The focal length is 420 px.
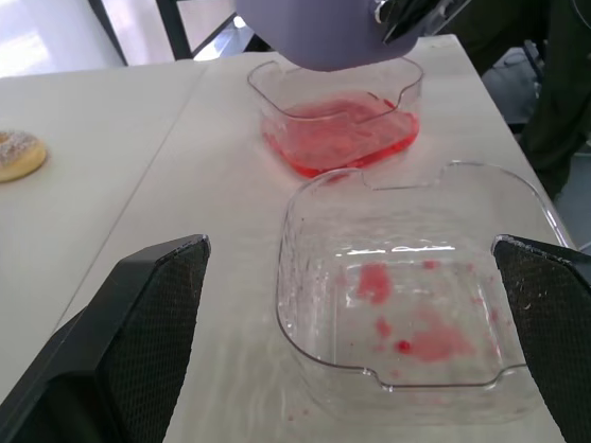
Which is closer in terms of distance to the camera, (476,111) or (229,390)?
(229,390)

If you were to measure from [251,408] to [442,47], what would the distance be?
1.802 ft

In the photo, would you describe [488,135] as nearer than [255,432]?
No

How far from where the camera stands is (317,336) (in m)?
0.266

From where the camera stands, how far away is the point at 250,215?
36.6 cm

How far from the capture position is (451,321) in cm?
25.8

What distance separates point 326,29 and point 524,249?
250 millimetres

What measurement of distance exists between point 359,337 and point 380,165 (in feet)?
0.611

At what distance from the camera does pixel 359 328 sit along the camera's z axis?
26.6 cm

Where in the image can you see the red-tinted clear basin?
(265, 100)

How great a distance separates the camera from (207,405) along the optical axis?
0.800ft

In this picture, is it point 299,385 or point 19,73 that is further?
point 19,73

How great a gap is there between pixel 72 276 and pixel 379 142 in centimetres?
29.5

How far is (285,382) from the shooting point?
24.6cm

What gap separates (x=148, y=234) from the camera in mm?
373

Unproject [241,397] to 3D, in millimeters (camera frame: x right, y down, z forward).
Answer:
(-31, 102, 242)

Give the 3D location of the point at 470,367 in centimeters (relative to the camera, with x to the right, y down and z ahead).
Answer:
(10.0, 8.3, 23.3)

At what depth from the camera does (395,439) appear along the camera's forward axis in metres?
0.213
